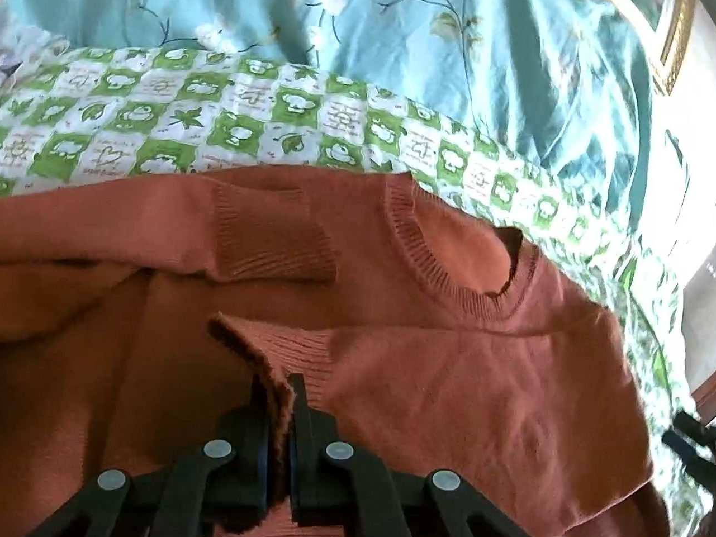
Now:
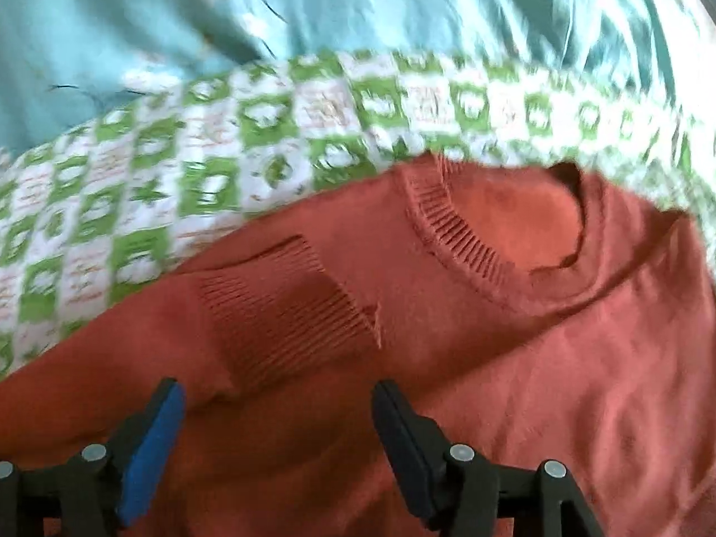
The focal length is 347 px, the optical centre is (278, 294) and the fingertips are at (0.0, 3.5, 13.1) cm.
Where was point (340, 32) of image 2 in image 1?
[376, 70]
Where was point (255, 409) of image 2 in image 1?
[224, 289]
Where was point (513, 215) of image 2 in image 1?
[458, 243]
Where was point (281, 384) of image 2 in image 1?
[253, 280]
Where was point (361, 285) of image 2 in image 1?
[333, 240]
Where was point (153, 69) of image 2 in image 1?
[222, 33]
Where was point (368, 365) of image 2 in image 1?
[322, 294]
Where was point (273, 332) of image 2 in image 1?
[259, 244]
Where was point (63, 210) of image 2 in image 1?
[104, 104]
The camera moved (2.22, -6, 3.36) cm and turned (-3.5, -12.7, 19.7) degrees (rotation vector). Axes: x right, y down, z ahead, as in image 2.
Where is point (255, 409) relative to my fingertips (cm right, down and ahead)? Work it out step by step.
In image 1: (224, 289)
Lens distortion: small
Without the rotation = (224, 289) rotated by (3.5, 12.7, -19.7) degrees = (298, 274)
Disparity in y = 274 - 409 = -135 px
Pixels from centre = 274 - 294 = -20 px
Depth = (focal length · move down - pixels from centre · move ahead) / disparity = (347 · (-6) - (-20) · 3.36) / (-135) = (-2082 - (-67.2)) / (-135) = -2014.8 / (-135) = 14.9 cm
Right of the camera ≈ -1.1 cm
Down from the camera ≈ 5.2 cm
Offset = (right, down, depth) - fingertips = (-1.1, 5.2, 14.9) - (0.0, 3.5, 13.1) = (-1.1, 1.7, 1.8) cm
Between the fingers? no
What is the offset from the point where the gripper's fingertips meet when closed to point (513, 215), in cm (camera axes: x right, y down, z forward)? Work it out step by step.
In image 1: (458, 243)
Lens distortion: noticeable, but triangulation still works here
Without the rotation = (458, 243) rotated by (3.5, 12.7, -19.7) degrees = (534, 129)
Disparity in y = 129 - 215 = -86 px
Pixels from centre = 129 - 294 = -165 px
Depth = (focal length · move down - pixels from centre · move ahead) / disparity = (347 · (-6) - (-165) · 3.36) / (-86) = (-2082 - (-554.4)) / (-86) = -1527.6 / (-86) = 17.8 cm
Right of the camera ≈ 14.9 cm
Down from the camera ≈ -5.0 cm
Offset = (right, down, depth) - fingertips = (14.9, -5.0, 17.8) - (0.0, 3.5, 13.1) = (14.9, -8.5, 4.7) cm
Between the fingers? no
